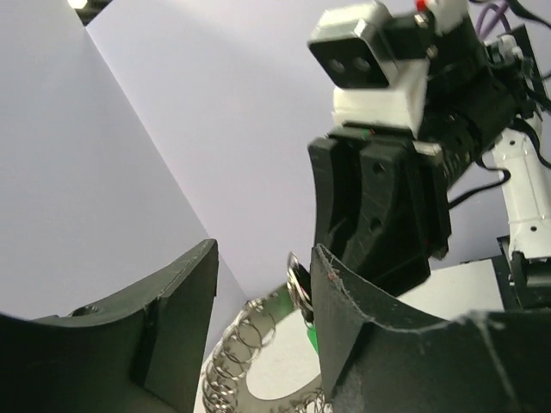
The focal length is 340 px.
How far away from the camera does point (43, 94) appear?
764 millimetres

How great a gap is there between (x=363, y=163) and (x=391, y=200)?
2.6cm

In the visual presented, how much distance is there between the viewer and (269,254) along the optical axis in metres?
1.012

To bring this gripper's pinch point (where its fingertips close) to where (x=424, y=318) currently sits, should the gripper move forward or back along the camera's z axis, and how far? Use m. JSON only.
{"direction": "back", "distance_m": 0.080}

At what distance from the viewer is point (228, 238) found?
105.3 centimetres

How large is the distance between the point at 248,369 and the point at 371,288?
140mm

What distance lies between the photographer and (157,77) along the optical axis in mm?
892

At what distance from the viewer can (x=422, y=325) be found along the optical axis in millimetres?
64

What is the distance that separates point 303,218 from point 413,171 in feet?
2.384

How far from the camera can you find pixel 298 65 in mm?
739

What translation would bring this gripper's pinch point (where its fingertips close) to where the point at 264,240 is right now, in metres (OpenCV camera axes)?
(-0.021, 0.071, 0.847)

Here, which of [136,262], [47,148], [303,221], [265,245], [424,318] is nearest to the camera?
[424,318]

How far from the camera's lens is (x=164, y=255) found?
2.999 feet

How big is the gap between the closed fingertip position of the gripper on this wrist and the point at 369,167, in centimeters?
8.1

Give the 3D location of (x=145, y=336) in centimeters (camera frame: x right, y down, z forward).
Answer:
(-2.7, 2.6, 7.0)

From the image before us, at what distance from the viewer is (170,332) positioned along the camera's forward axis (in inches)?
3.42

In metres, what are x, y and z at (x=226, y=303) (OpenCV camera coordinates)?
(-0.146, 0.289, 1.052)

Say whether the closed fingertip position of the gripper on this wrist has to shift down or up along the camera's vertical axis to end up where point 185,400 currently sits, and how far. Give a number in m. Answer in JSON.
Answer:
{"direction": "down", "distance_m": 0.041}

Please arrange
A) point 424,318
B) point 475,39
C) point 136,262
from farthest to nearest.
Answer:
point 136,262 → point 475,39 → point 424,318

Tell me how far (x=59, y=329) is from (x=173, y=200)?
0.991 m

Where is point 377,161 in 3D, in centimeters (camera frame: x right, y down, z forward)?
(5.6, -2.6, 18.2)

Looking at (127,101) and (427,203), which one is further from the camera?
(127,101)

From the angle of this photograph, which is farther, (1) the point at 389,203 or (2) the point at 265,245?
(2) the point at 265,245

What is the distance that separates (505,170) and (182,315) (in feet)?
1.605

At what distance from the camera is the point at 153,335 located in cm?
7.5

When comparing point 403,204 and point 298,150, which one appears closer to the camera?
point 403,204

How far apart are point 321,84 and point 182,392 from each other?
28.77 inches
